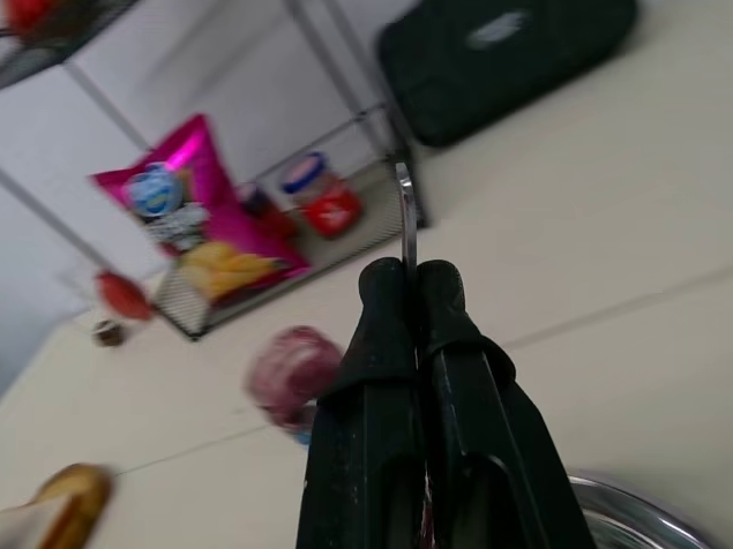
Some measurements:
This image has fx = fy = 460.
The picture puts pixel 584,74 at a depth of forty-six centimetres.
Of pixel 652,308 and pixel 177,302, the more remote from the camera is pixel 177,302.
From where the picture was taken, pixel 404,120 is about fifty centimetres away.
